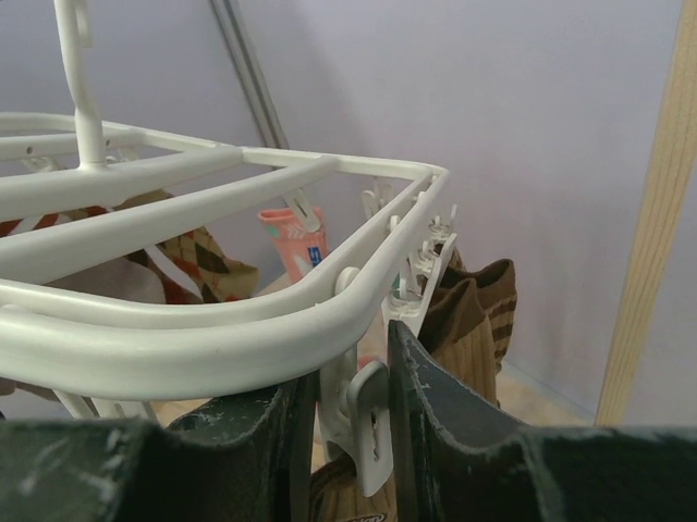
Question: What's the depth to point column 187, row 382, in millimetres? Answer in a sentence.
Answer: The camera is separated from point column 187, row 382 by 86 millimetres.

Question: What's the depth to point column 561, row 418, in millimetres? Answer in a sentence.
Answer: The depth of point column 561, row 418 is 577 millimetres.

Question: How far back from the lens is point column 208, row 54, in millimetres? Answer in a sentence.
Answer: The range from the camera to point column 208, row 54 is 706 millimetres.

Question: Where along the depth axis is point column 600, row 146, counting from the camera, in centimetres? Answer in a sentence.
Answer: The z-distance from the camera to point column 600, row 146 is 40 centimetres.

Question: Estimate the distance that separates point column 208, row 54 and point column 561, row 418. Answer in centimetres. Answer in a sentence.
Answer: The segment joining point column 208, row 54 and point column 561, row 418 has a length of 70 centimetres.

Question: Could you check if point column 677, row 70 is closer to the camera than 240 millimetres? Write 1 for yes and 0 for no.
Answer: 1

